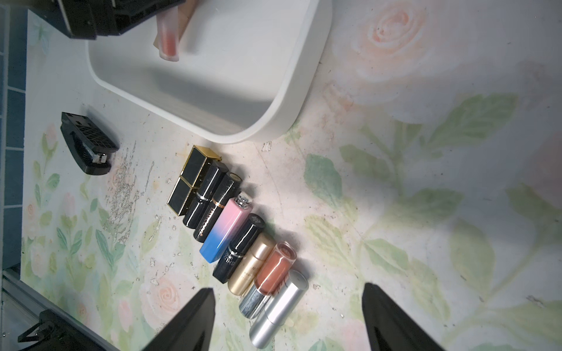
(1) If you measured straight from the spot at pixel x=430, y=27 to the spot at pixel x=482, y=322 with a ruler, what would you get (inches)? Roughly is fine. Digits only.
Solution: 8
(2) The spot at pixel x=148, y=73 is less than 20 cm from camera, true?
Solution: nope
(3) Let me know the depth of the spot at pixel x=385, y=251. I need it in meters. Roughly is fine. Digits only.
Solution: 0.17
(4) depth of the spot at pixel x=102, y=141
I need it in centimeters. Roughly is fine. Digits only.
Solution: 28
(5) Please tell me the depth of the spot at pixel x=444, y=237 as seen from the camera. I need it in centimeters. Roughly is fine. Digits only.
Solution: 15
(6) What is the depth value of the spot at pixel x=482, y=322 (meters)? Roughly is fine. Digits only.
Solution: 0.14
